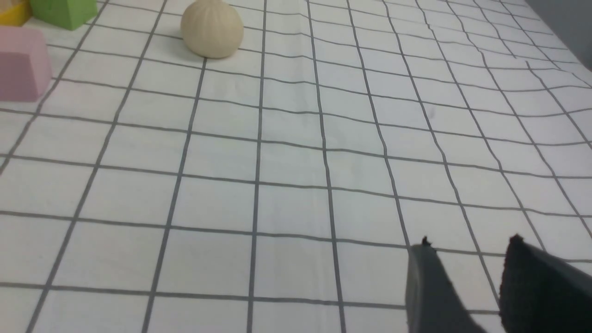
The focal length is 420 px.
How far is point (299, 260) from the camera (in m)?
0.238
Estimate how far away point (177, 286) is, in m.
0.214
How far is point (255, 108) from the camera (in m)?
0.325
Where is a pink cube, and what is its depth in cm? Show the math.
Pixel: (23, 63)
Endpoints: (26, 27), (26, 101)
Apparent size = 101 − 27 = 74 px
True size ≈ 4.8 cm
Depth = focal length × true size ÷ apparent size = 420 × 4.8 ÷ 74 = 27.2 cm
